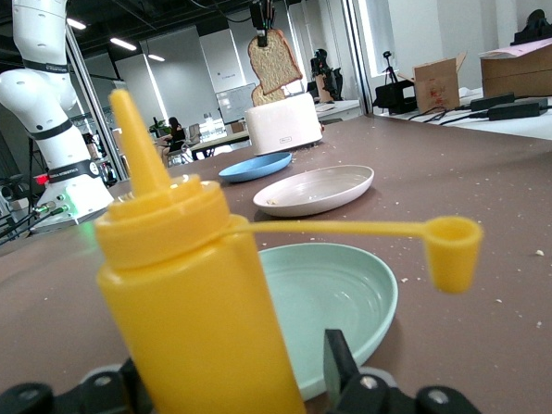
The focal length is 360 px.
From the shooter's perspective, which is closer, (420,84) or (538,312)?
(538,312)

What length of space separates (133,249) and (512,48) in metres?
1.286

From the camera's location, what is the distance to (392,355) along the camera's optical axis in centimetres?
22.6

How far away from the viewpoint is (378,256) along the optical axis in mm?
356

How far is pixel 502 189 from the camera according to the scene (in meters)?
0.433

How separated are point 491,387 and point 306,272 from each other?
179 mm

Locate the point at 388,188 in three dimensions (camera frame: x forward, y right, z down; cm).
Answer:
(55.0, 17.2, -2.8)

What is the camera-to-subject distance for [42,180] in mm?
969

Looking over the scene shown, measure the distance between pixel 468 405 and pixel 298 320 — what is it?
0.619ft

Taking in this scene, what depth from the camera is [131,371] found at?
118mm

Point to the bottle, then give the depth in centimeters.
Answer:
[186,295], 8.9 centimeters

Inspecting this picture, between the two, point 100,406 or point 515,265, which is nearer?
point 100,406

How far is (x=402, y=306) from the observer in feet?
0.889

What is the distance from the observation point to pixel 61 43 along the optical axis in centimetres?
88.1

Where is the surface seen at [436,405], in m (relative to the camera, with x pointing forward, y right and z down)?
(0.098, 0.045, 0.055)

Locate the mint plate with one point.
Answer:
[334,295]

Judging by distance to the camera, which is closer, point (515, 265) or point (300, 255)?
point (515, 265)

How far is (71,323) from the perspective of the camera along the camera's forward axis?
0.386 meters

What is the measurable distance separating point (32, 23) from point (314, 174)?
2.454ft
